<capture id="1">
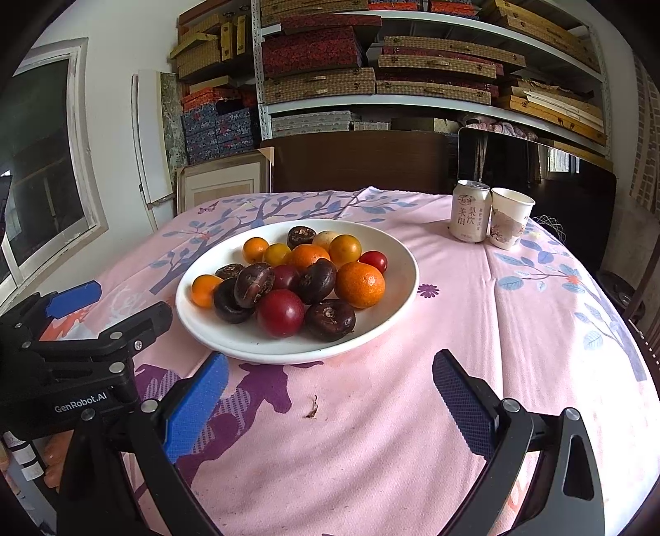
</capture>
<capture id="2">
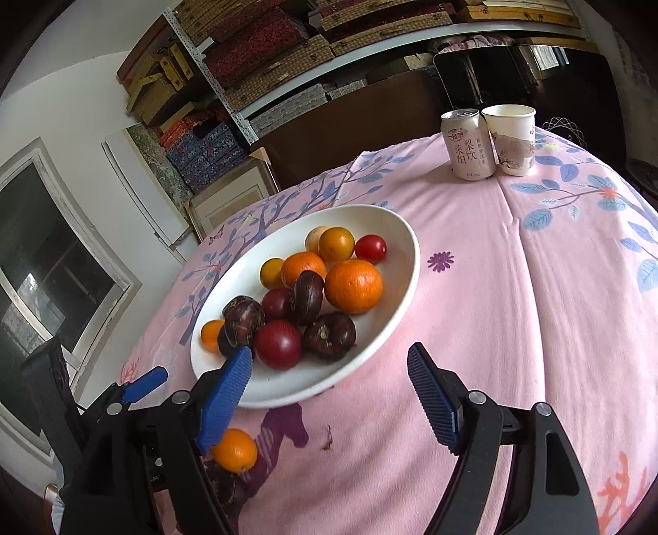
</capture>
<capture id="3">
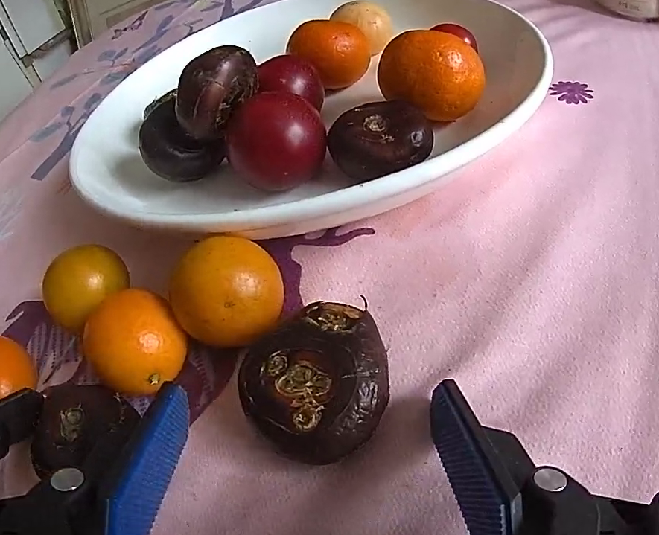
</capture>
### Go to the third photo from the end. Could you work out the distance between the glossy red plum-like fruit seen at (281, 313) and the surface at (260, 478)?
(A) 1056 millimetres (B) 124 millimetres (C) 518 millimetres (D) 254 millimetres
(B)

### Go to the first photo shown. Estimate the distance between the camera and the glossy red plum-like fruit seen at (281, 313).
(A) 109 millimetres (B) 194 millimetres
(B)

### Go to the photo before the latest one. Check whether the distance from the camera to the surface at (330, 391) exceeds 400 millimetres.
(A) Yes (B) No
(B)

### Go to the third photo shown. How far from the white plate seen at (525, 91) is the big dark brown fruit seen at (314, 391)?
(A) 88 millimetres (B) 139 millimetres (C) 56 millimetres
(B)

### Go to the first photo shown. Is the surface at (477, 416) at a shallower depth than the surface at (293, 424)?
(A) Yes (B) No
(A)

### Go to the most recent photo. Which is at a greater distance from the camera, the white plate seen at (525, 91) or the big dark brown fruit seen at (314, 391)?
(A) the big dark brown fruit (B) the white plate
(B)

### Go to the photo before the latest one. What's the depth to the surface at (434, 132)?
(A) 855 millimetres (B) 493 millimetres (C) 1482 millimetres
(A)

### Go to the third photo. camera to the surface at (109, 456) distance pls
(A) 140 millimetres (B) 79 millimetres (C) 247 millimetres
(B)

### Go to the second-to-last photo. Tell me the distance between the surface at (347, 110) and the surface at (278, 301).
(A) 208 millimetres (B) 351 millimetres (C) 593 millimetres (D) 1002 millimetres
(D)

